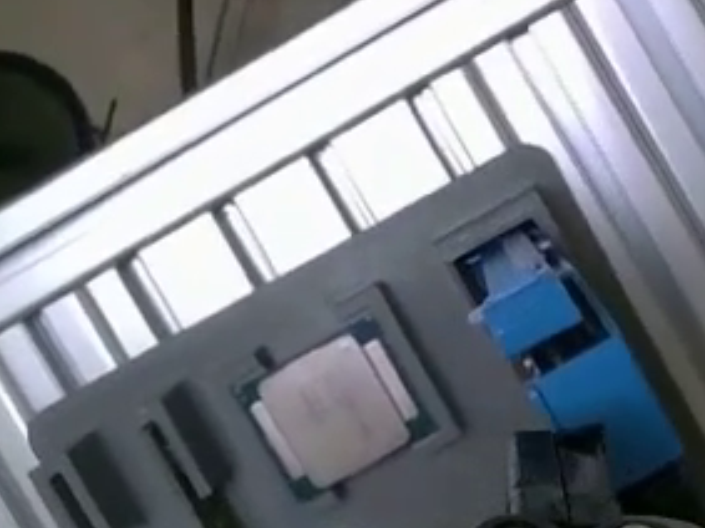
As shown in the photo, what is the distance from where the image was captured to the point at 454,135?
13.16 inches

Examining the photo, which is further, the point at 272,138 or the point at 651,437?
the point at 272,138

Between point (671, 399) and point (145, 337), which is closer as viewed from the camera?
point (671, 399)

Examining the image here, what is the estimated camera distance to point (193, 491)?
13.04 inches

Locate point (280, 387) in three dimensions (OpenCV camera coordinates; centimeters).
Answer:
(-2.2, 3.9, 33.0)

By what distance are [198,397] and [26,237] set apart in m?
0.083

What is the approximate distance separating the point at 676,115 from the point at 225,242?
16.0 cm

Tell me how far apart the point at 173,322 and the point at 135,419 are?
0.131ft

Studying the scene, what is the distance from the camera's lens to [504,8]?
1.070 feet

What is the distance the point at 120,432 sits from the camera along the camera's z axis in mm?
348

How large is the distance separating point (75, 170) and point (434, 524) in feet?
0.567

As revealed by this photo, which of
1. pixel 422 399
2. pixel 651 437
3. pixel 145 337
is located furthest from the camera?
pixel 145 337

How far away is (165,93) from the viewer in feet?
3.756

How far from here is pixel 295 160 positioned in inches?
13.49

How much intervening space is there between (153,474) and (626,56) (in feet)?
0.699

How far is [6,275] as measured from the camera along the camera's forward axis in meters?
0.361

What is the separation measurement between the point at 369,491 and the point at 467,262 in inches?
3.38

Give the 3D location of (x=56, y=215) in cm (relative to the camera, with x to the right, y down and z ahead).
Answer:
(-10.1, -1.8, 35.5)

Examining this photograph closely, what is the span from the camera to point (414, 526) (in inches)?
13.55

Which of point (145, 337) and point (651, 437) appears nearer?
point (651, 437)

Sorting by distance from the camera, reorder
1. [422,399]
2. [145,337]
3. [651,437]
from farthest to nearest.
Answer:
[145,337] → [422,399] → [651,437]

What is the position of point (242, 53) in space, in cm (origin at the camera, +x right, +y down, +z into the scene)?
(-11.7, -22.9, 107.4)

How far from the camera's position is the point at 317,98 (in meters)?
0.339
